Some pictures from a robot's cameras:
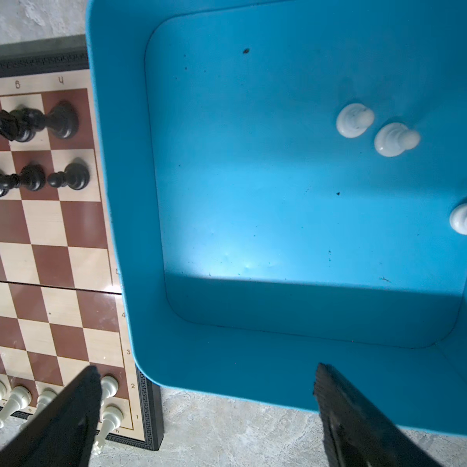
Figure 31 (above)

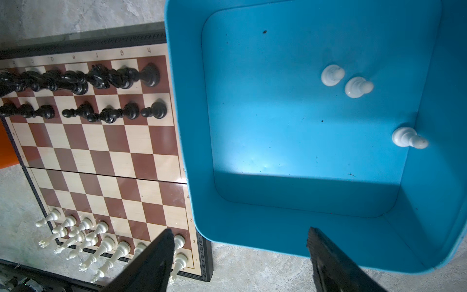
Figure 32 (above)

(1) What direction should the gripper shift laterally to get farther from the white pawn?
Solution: Left.
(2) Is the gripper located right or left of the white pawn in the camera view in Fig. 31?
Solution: Left.
